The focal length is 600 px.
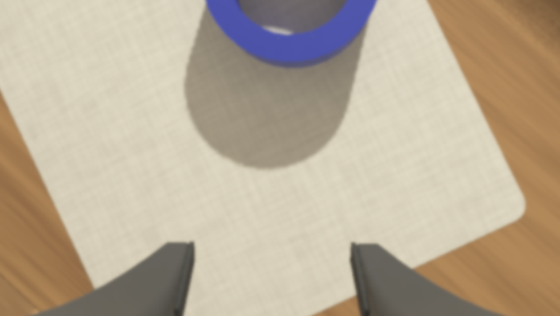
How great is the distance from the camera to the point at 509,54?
0.390 metres

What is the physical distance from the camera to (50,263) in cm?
41.7

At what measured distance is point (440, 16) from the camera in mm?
391

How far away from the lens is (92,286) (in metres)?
0.417

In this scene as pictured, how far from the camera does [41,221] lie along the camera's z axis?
0.416 meters

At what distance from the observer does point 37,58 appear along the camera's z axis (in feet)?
1.338
